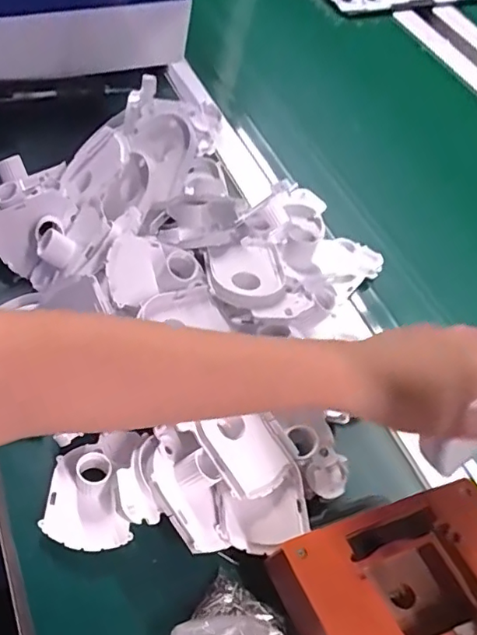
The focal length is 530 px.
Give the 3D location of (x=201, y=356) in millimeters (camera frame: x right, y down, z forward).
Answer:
(-24, 26, 299)

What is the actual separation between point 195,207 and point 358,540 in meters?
0.304

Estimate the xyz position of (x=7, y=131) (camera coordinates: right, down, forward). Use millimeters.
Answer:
(-297, -225, 672)

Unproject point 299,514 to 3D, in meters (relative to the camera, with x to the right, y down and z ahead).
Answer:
(0.042, 0.152, 0.393)

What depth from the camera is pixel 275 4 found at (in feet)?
4.484

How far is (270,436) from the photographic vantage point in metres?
0.406

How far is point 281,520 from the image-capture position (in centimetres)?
38.4

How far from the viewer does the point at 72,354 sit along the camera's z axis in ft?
0.876

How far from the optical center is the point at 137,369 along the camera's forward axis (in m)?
0.286

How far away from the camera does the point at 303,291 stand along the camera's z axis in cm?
50.4

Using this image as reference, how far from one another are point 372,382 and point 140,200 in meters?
0.283

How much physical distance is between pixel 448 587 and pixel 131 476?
226mm

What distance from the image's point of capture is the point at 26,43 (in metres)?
0.661

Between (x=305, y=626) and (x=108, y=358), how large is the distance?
226 millimetres

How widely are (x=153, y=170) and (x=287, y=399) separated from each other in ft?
0.982

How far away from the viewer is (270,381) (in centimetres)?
31.3

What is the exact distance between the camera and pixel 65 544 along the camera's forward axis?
0.346m
